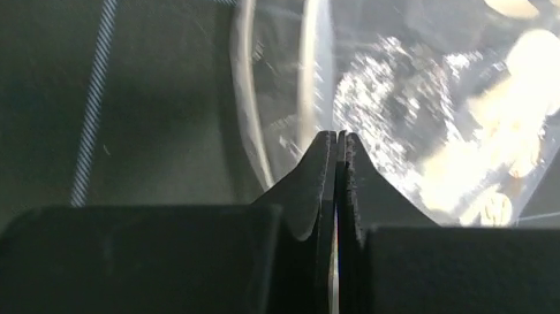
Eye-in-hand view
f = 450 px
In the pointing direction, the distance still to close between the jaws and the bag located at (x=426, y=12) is 114 millimeters.
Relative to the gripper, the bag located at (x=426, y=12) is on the right.
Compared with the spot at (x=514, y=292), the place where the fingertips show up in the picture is higher.
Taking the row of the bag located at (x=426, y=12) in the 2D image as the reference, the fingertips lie below it.
